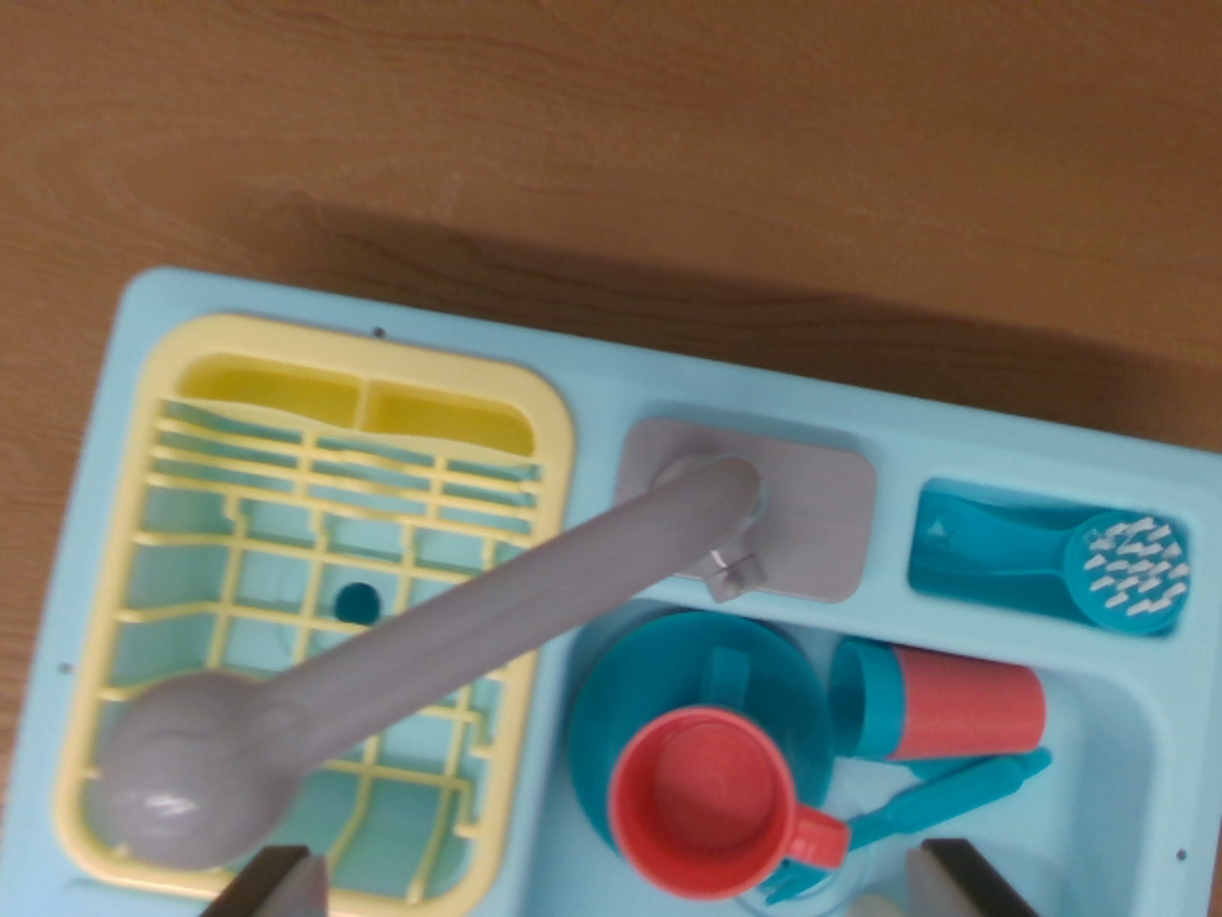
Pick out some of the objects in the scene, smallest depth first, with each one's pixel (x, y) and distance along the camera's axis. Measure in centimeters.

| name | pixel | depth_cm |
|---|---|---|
| gray toy faucet | [199, 768] | 18.4 |
| blue scrub brush | [1127, 572] | 38.6 |
| red toy mug | [703, 803] | 40.7 |
| red and blue cup | [884, 702] | 40.8 |
| yellow dish rack | [270, 469] | 42.0 |
| toy kitchen sink | [268, 476] | 42.0 |
| blue toy bowl | [663, 665] | 42.3 |

